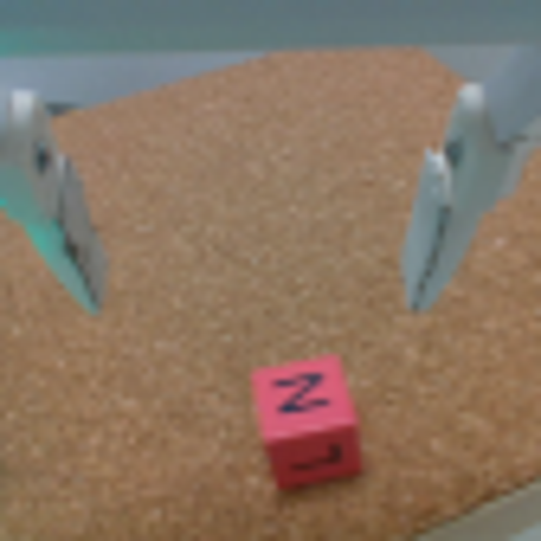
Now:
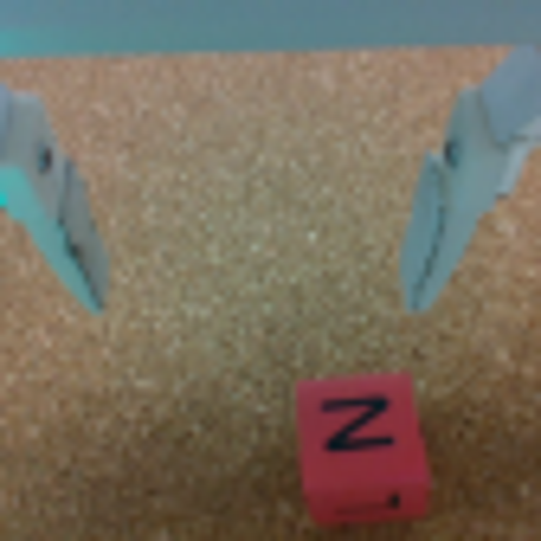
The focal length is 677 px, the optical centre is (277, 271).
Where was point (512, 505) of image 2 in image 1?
[428, 457]
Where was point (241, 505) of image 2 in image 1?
[217, 480]
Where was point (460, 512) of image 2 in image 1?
[389, 466]
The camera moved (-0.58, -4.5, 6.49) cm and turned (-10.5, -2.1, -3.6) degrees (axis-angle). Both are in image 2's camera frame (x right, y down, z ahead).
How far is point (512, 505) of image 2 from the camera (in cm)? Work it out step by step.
Match in image 1: (428, 457)
Lens distortion: small
Corrected for the turn = (428, 457) rotated by (10.5, 2.1, 3.6) degrees = (441, 339)
Disparity in y = 339 - 505 = -166 px
Pixels from centre = 339 - 271 = 68 px
Depth = (focal length * move down - pixels from centre * move ahead) / disparity = (677 * (-4.5) - 68 * 6.49) / (-166) = (-3046.5 - 441.32) / (-166) = -3487.82 / (-166) = 21.0 cm
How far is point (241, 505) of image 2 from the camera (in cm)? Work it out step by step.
Match in image 1: (217, 480)
Lens distortion: small
Corrected for the turn = (217, 480) rotated by (10.5, 2.1, 3.6) degrees = (235, 346)
Disparity in y = 346 - 505 = -159 px
Pixels from centre = 346 - 271 = 75 px
Depth = (focal length * move down - pixels from centre * move ahead) / disparity = (677 * (-4.5) - 75 * 6.49) / (-159) = (-3046.5 - 486.75) / (-159) = -3533.25 / (-159) = 22.2 cm
